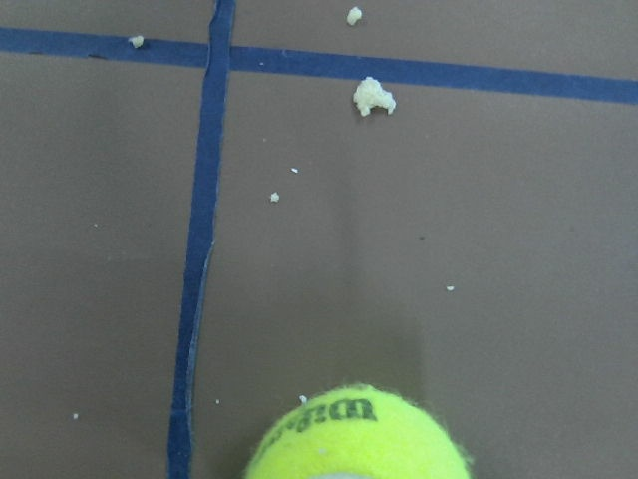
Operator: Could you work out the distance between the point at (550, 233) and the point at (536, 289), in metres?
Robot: The distance is about 0.023 m.
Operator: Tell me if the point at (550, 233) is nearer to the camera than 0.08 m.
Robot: No
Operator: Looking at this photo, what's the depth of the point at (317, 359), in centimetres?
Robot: That's 17.5 cm.
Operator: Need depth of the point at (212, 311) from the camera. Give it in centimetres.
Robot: The depth is 17.5 cm.
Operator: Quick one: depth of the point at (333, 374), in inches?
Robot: Depth: 6.9 in.
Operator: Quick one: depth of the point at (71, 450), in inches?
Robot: Approximately 6.7 in.
